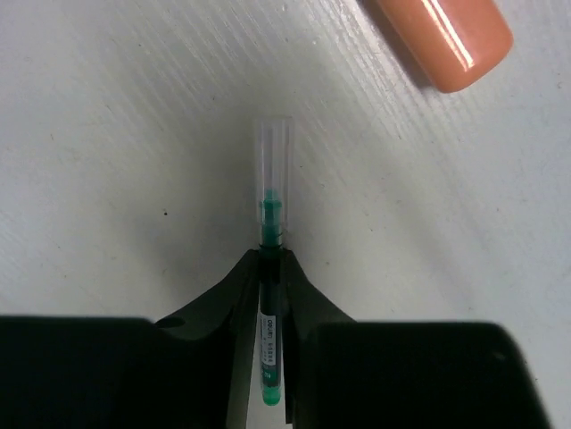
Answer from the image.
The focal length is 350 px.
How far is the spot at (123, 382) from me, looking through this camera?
about 3.3 cm
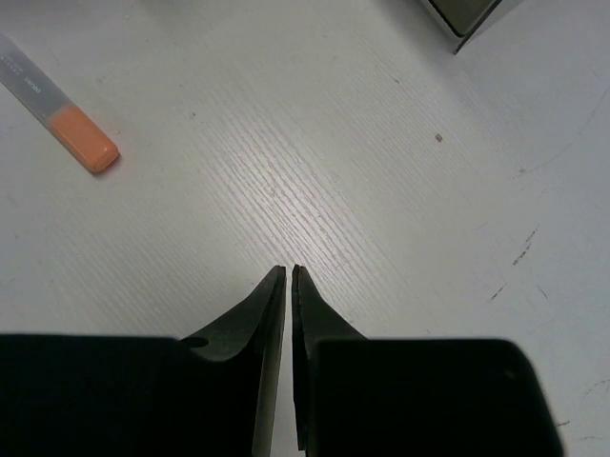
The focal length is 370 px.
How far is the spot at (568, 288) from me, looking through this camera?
about 28.8 cm
